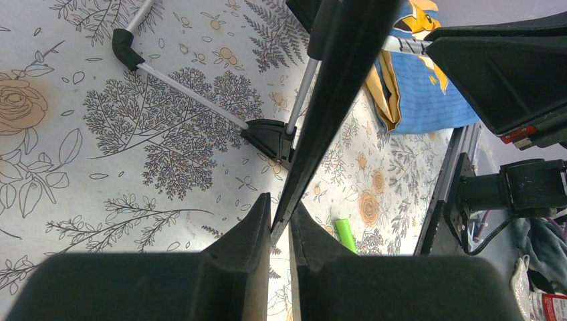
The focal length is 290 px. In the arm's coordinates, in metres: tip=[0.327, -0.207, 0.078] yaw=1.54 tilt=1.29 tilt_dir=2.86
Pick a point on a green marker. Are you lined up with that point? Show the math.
Green marker: at (343, 227)
Where the gripper would land if lowered vertically: (214, 214)
Error right in the picture ~ 0.135 m
Error up in the picture ~ 0.000 m
Picture right, in the arm's axes = (cos(yaw), sin(yaw)) = (cos(1.54), sin(1.54)) = (0.031, 1.000)
Picture up, in the arm's axes = (-sin(yaw), cos(yaw)) = (-1.000, 0.031)
Move = error right * picture right + error up * picture up = 0.135 * (0.031, 1.000) + 0.000 * (-1.000, 0.031) = (0.004, 0.135) m
Target = tip + move = (0.327, -0.207) + (0.004, 0.135) = (0.331, -0.072) m
Length of the move = sqrt(0.004**2 + 0.135**2) = 0.135 m
Lined up (within 0.02 m)? 0.135 >= 0.02, so no
